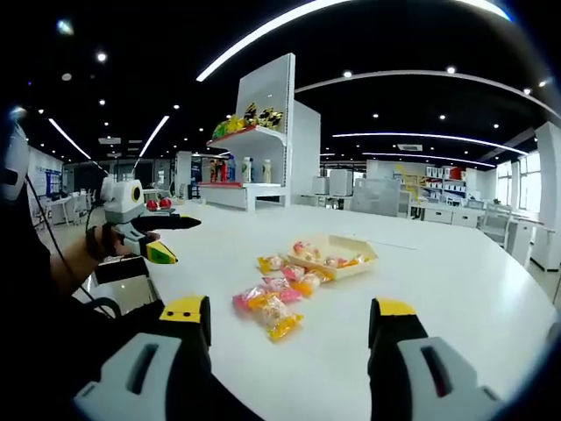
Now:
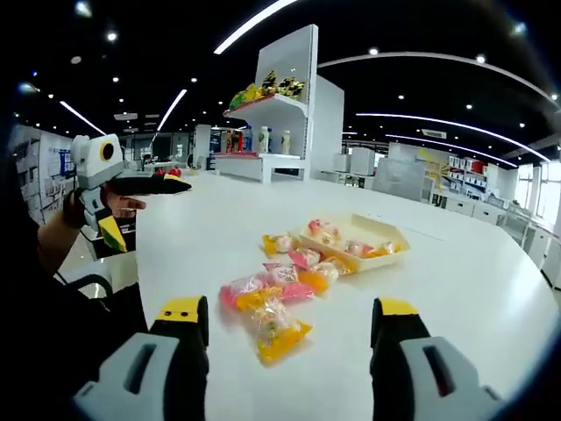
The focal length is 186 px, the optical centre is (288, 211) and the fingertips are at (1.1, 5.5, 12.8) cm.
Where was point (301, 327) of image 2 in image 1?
[295, 316]
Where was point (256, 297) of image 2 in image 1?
[262, 299]
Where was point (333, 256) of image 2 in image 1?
[314, 269]
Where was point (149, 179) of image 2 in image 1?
[168, 217]
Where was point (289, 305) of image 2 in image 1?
[286, 303]
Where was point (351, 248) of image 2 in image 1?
[328, 262]
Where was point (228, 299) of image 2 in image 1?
[241, 303]
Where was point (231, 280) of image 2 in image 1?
[240, 291]
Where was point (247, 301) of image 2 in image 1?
[255, 302]
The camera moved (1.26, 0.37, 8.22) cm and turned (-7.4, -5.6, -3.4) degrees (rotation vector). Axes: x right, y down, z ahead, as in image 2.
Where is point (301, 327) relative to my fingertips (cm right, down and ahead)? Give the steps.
In image 1: (295, 316)
Lens distortion: significant, but it mostly cancels in the depth
Corrected for the turn = (295, 316) rotated by (7.4, 5.6, 3.4) degrees = (307, 288)
Parallax in y = 288 − 327 = -39 px
Pixels from centre = 288 − 211 = 77 px
Depth = (focal length × move down − pixels from centre × move ahead) / parallax = (186 × 0.37 − 77 × 8.22) / (-39) = (68.82 − 632.94) / (-39) = -564.12 / (-39) = 14.5 cm
Right of the camera ≈ 1.1 cm
Down from the camera ≈ 10.5 cm
From the fingertips = (right, down, depth) − fingertips = (1.1, 10.5, 14.5) − (1.1, 5.5, 12.8) = (0.0, 5.0, 1.7) cm
Between the fingers? no
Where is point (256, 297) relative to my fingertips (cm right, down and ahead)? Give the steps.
In image 1: (262, 299)
Lens distortion: too large to triangulate
Depth by eye ≈ 16.2 cm
Right of the camera ≈ -3.1 cm
Down from the camera ≈ 8.2 cm
From the fingertips = (right, down, depth) − fingertips = (-3.1, 8.2, 16.2) − (1.1, 5.5, 12.8) = (-4.2, 2.7, 3.4) cm
Between the fingers? no
